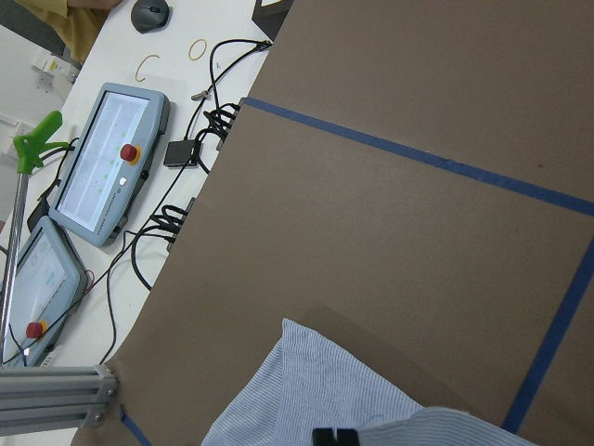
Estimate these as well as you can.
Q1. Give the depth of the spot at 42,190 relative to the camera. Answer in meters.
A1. About 0.969 m from the camera.

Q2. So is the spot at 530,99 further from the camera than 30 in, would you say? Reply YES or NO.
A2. NO.

